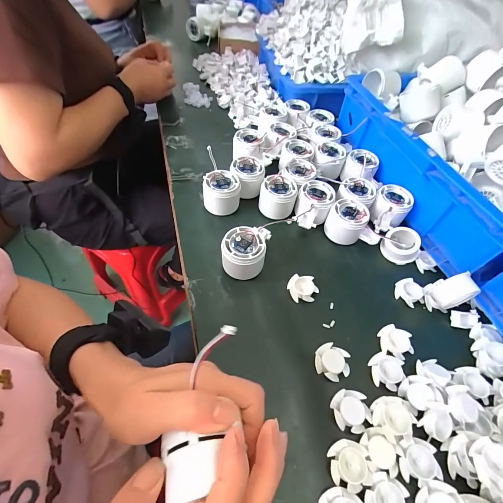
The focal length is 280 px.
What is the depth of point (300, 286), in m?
0.39
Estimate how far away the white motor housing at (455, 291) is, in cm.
37.0
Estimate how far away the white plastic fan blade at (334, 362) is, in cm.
33.7
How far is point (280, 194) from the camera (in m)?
0.45
